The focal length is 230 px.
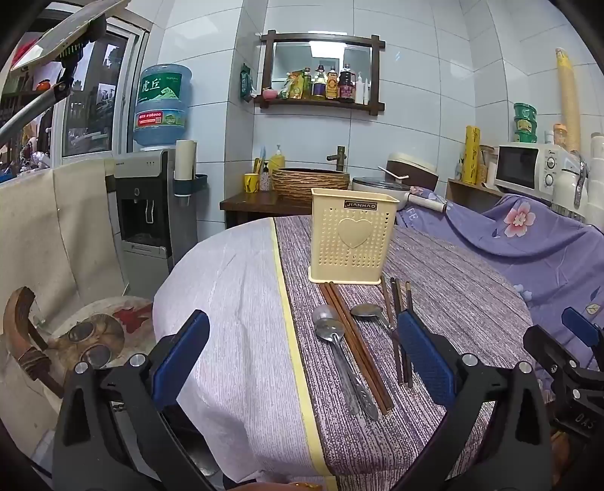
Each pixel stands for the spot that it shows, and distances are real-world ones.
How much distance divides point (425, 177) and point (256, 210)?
0.880 meters

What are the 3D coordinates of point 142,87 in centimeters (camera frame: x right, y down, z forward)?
(-68.6, -67.4, 65.2)

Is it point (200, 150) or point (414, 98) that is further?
point (414, 98)

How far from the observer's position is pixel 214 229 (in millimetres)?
1125

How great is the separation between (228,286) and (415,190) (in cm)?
101.1

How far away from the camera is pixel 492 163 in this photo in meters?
0.904

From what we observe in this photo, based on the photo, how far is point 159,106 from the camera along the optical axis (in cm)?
70.7

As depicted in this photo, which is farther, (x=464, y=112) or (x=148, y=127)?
(x=464, y=112)

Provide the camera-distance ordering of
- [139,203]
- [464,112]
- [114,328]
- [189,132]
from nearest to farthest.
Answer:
[114,328], [139,203], [189,132], [464,112]

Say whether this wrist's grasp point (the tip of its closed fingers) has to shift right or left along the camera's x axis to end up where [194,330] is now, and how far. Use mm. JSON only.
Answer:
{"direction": "left", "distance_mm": 46}

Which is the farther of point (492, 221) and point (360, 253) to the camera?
point (492, 221)

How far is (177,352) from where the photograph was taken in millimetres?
72

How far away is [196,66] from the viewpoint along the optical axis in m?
0.821

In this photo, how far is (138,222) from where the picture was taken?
86.2cm

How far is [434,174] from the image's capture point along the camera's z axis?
42.14 inches

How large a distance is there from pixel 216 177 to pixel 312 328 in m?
0.953

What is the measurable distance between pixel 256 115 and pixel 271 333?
136.4 centimetres

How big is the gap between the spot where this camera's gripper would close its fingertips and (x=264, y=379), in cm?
13.3

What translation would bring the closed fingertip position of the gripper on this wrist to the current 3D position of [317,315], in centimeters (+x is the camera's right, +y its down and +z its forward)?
(2.1, 6.1, 16.8)

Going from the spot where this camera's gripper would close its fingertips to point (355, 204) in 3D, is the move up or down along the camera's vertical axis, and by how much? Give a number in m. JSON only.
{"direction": "up", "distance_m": 0.095}

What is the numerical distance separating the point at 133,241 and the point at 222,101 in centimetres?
77.1

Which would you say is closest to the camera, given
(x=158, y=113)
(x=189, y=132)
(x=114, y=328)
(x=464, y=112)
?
(x=114, y=328)

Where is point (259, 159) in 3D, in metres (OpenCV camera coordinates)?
(-0.249, -0.499, 1.305)

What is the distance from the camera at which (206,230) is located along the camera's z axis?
1131 mm

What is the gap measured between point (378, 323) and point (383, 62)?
150.2cm

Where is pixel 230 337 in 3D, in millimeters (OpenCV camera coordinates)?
(-87, 113, 257)

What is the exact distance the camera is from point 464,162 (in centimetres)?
110.9
